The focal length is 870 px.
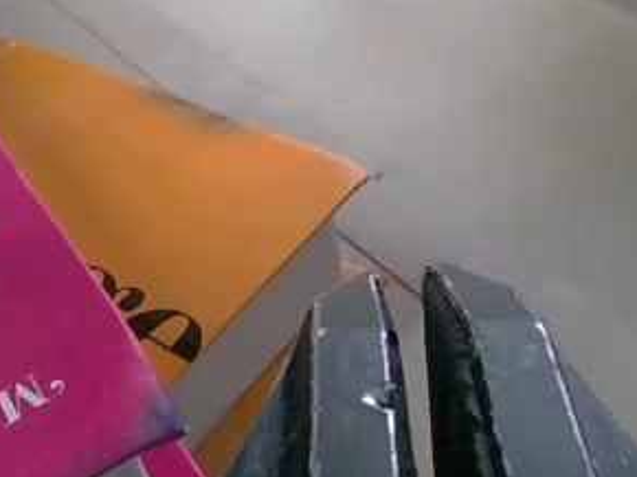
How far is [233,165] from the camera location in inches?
6.32

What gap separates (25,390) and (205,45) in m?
0.176

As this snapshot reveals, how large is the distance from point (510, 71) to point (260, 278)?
0.124 m

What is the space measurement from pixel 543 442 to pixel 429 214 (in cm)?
13.3

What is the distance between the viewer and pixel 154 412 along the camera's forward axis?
0.305 ft

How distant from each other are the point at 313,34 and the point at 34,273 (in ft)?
0.527

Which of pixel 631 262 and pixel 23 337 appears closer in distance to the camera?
pixel 23 337

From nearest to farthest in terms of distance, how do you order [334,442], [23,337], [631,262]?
[334,442] → [23,337] → [631,262]

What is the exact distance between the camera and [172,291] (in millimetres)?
137

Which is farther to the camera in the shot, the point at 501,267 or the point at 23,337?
the point at 501,267

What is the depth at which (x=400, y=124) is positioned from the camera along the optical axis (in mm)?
222

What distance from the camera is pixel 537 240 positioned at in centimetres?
19.0

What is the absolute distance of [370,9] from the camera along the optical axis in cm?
26.2

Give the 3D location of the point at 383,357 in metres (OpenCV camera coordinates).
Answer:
(0.006, 0.010, 0.076)

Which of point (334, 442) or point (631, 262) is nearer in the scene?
point (334, 442)

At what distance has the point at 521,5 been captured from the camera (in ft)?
0.829

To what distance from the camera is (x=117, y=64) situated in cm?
25.3

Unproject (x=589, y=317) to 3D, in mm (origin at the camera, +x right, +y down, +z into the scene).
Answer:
(54, 16, 174)

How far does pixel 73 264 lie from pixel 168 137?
0.061 m

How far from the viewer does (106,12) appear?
278 millimetres

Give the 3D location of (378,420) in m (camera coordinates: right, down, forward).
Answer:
(0.005, 0.014, 0.069)

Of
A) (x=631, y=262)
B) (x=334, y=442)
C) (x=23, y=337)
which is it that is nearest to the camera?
(x=334, y=442)

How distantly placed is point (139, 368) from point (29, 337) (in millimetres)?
16
